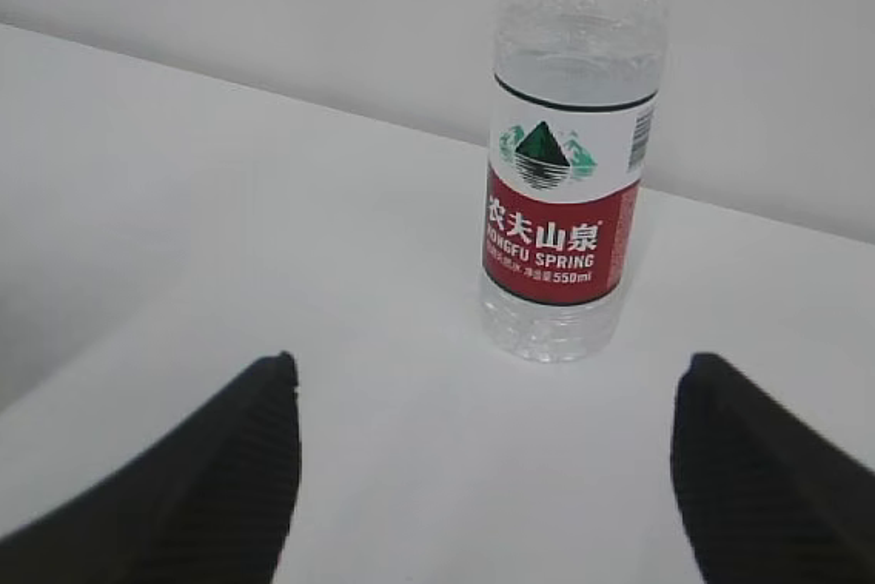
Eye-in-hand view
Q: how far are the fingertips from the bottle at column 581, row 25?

175mm

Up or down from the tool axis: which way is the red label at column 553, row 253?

down

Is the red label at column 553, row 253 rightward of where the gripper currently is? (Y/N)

Y

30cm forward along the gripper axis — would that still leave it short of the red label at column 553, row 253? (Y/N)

N

